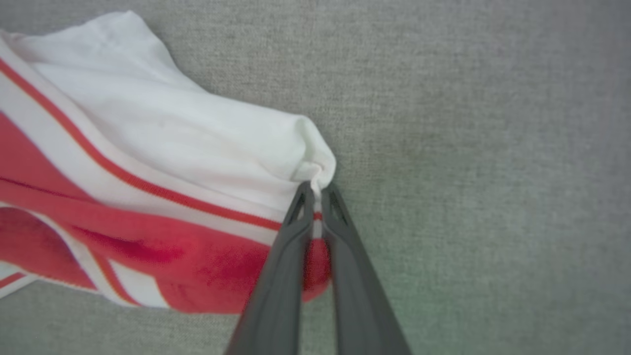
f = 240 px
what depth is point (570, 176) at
9.4cm.
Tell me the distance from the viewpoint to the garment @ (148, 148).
9.6cm.
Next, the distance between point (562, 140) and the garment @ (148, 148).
17.1cm.
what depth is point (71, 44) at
9.7cm.
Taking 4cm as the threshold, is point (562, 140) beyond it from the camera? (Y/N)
Y.
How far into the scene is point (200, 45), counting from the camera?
10.0cm.
